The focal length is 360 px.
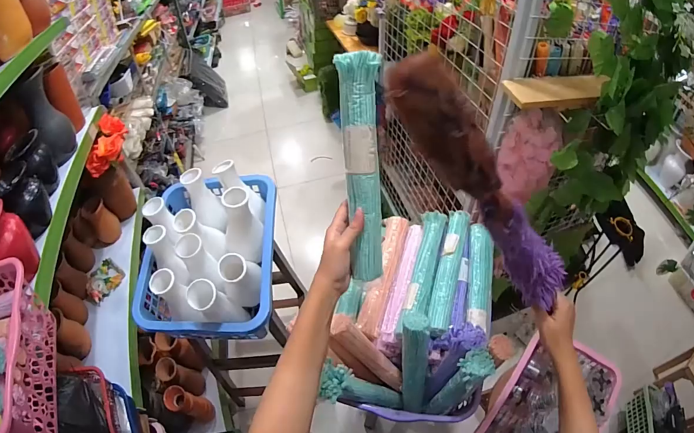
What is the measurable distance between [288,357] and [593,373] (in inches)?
32.15

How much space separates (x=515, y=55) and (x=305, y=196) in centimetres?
172.5

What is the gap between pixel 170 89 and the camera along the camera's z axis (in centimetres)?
198.6

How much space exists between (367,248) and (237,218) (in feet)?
1.282

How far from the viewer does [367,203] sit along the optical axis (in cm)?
46.3

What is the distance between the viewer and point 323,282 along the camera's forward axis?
450 millimetres

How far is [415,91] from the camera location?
0.932ft

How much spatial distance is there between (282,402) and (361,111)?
0.372 meters

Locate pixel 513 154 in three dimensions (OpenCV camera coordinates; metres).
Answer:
(0.385, -0.142, 0.765)

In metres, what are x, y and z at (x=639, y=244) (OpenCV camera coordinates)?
(1.612, 0.183, 1.513)

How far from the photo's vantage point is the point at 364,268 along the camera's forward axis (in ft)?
1.595

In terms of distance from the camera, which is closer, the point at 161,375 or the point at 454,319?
the point at 454,319

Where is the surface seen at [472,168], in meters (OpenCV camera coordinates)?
(0.116, -0.044, 0.318)

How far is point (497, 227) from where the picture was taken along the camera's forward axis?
0.374 metres

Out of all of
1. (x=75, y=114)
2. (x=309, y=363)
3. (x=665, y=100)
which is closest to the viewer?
(x=309, y=363)

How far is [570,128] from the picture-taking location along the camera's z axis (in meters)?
0.694

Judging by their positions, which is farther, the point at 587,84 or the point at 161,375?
the point at 161,375

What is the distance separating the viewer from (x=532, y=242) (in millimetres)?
385

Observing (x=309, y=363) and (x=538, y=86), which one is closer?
(x=309, y=363)

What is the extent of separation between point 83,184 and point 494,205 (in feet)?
3.833

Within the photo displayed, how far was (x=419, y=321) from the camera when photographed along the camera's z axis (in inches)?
23.14

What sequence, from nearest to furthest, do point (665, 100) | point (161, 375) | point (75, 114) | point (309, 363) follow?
point (309, 363)
point (665, 100)
point (75, 114)
point (161, 375)

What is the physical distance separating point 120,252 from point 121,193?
7.89 inches
